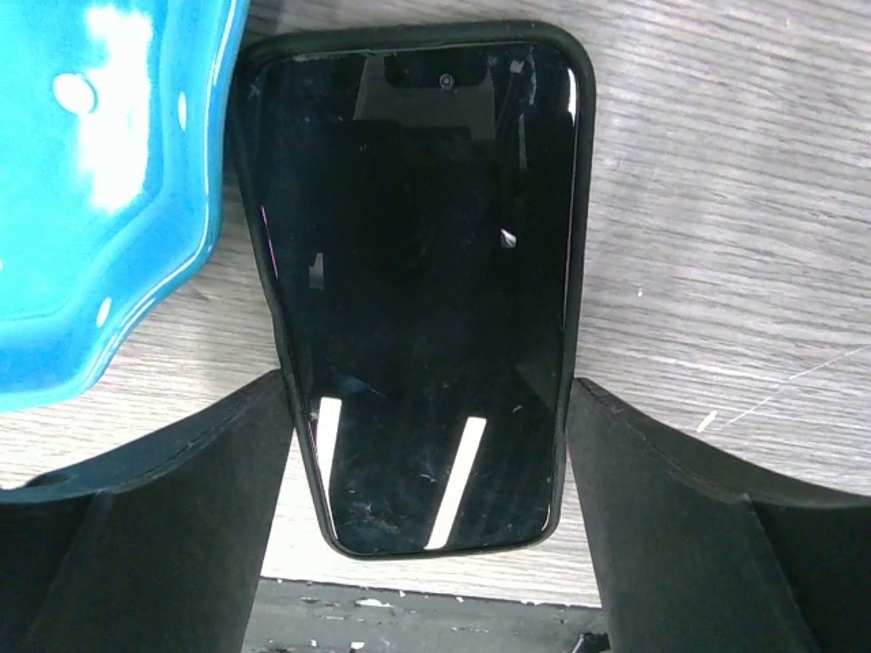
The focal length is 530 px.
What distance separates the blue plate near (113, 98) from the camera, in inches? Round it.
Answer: 4 inches
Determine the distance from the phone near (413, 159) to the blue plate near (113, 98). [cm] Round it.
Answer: 6 centimetres
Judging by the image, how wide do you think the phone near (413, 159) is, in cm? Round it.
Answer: 8 centimetres
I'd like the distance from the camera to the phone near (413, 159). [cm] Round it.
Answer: 12 centimetres
